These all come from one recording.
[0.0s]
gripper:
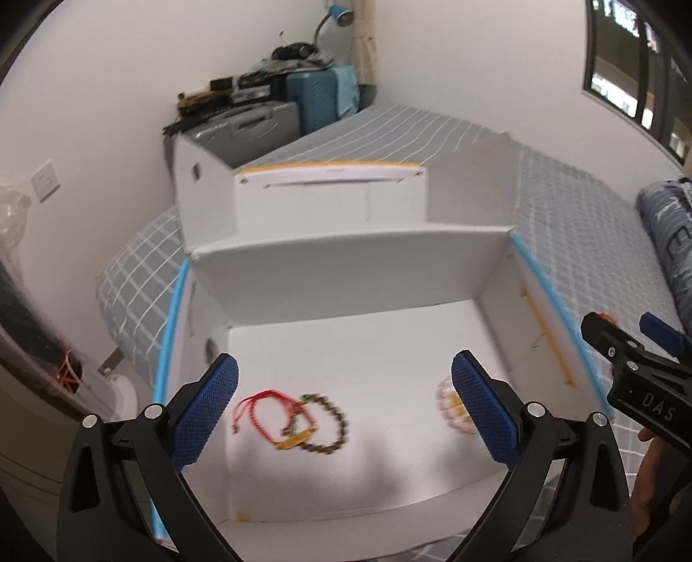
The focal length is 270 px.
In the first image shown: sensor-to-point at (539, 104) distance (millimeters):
690
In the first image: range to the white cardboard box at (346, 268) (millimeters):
251
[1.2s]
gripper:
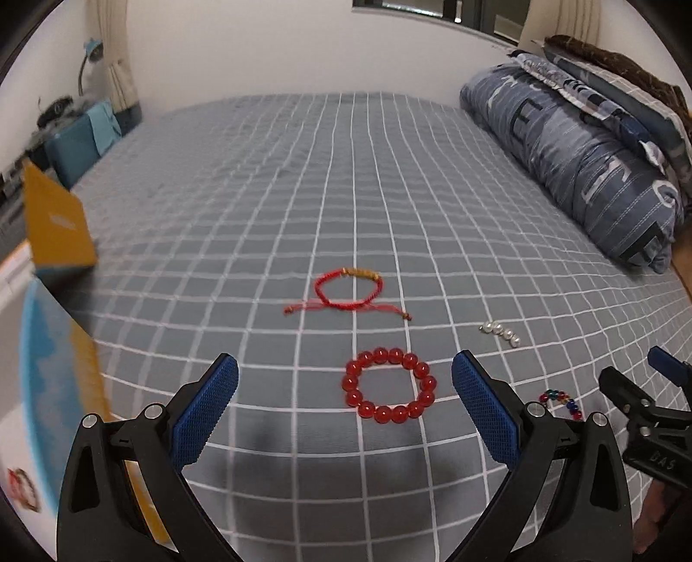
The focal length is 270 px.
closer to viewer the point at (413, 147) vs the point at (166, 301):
point at (166, 301)
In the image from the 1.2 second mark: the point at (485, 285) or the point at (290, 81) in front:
point at (485, 285)
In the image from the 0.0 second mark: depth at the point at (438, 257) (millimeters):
259
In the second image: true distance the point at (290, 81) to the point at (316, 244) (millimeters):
864
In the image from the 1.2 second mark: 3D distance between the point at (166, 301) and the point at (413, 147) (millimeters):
639
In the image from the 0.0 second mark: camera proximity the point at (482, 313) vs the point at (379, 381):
point at (379, 381)
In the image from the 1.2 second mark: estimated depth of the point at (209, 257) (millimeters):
302
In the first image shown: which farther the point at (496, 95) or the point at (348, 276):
point at (496, 95)
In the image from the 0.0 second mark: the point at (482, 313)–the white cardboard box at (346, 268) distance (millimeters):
199
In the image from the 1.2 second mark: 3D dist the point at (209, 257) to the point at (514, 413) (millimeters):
335
